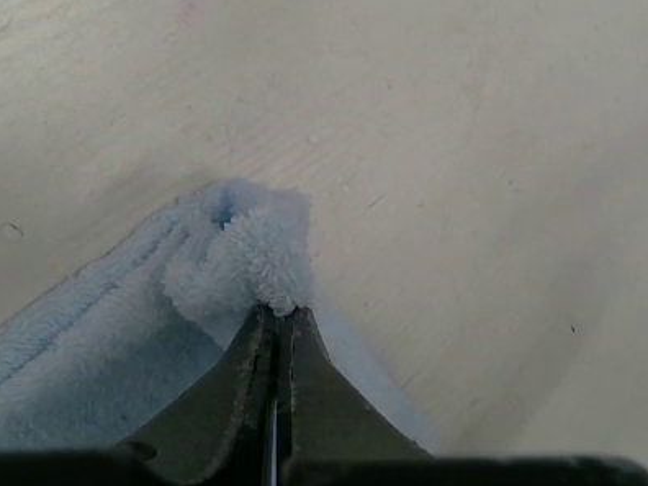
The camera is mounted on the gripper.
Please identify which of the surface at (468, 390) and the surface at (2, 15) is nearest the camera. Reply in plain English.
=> Closer: the surface at (2, 15)
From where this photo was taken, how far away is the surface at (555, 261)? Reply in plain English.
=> 265 millimetres, roughly.
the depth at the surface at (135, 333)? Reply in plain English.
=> Close to 168 millimetres.
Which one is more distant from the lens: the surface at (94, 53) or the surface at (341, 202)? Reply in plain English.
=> The surface at (341, 202) is farther.
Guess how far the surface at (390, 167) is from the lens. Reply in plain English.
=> I'd say 212 millimetres.
